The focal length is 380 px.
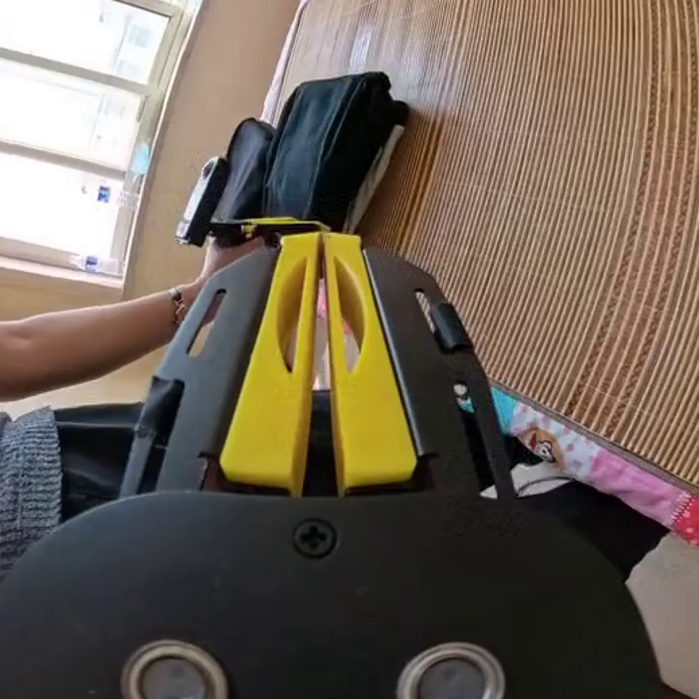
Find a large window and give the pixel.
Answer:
[31, 59]

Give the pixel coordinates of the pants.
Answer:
(327, 134)

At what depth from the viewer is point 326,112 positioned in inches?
20.55

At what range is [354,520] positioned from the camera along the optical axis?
2.21 inches

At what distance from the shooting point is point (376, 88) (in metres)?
0.472

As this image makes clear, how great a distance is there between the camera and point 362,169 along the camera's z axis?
54.3 centimetres
